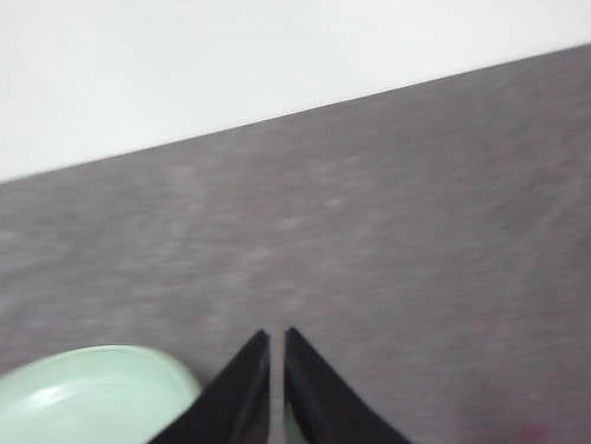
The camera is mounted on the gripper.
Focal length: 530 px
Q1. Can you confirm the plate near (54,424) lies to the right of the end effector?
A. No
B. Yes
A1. A.

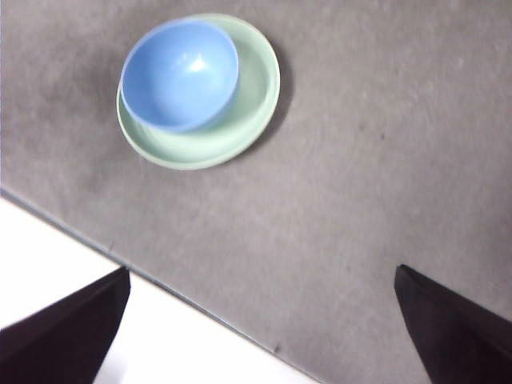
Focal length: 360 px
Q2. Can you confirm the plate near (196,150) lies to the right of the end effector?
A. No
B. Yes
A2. A.

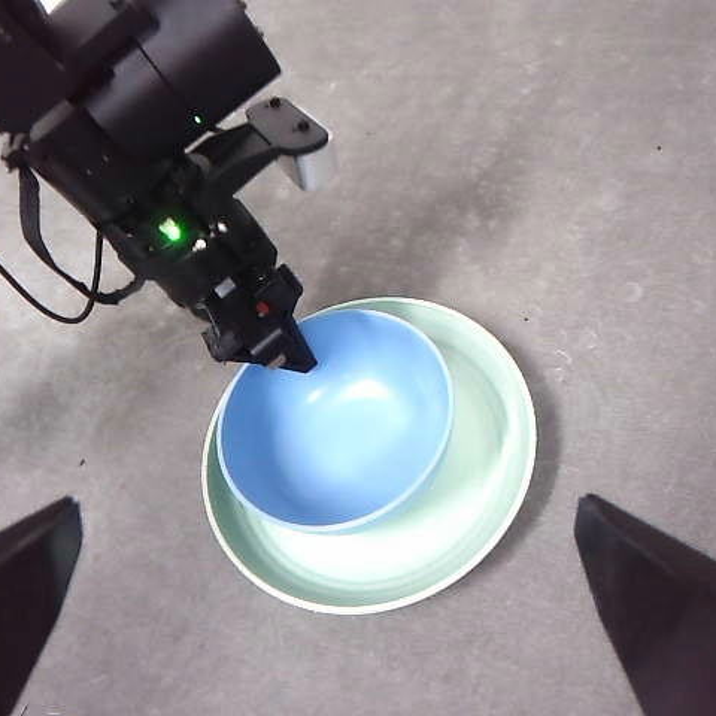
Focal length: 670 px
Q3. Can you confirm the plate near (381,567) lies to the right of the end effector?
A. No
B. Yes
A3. B.

